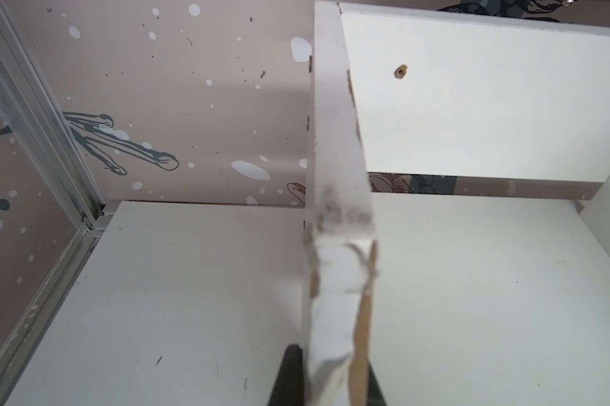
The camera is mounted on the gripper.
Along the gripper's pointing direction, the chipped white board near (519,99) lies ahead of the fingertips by 95 millimetres.
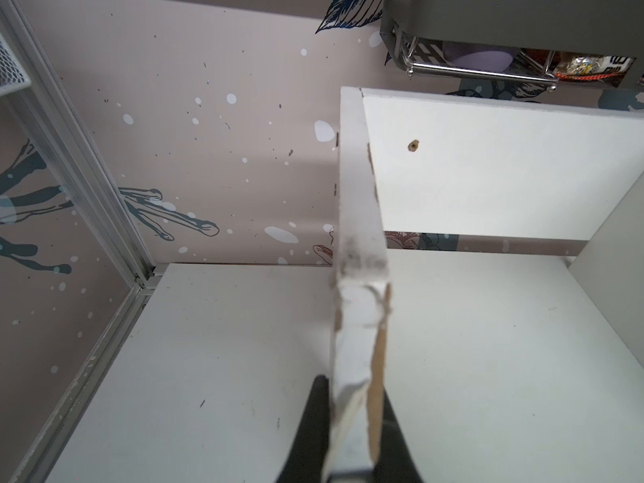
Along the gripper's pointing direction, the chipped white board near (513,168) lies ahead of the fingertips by 93 millimetres.
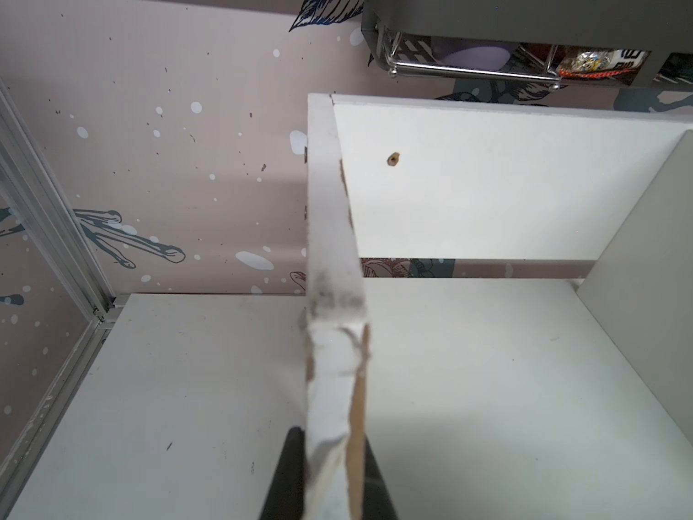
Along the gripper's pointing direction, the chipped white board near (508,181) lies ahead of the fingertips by 94 millimetres.
